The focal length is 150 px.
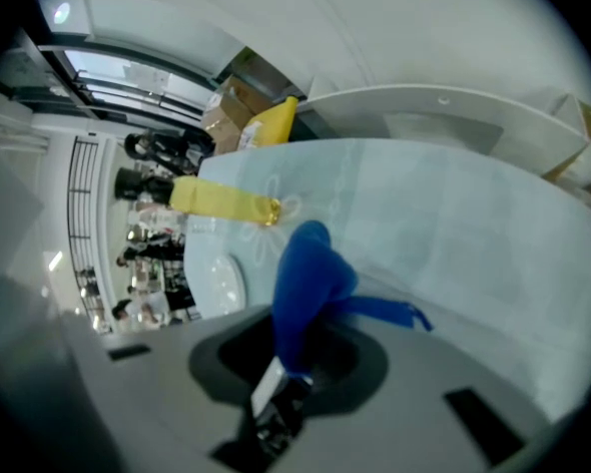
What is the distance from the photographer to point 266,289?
0.242 metres

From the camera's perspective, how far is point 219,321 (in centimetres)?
7.0

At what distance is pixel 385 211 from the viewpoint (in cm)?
13.7

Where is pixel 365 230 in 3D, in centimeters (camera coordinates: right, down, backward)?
(7.2, -0.5, -14.9)

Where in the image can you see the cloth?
(307, 281)

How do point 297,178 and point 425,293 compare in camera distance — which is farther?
point 297,178

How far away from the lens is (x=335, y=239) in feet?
0.557

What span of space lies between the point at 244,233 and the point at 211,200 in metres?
0.147

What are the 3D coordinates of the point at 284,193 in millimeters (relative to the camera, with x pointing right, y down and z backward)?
(-16, -66, -225)

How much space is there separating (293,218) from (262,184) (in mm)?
104

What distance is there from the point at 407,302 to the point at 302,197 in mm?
173

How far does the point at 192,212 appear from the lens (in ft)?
0.458

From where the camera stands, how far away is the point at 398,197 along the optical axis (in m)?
0.129

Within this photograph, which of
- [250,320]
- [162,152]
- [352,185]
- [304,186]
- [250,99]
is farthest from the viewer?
[162,152]

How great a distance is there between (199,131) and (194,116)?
705 mm

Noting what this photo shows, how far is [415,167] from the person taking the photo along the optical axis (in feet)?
0.387

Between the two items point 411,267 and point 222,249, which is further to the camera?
point 222,249

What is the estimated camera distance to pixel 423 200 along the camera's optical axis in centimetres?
11.4
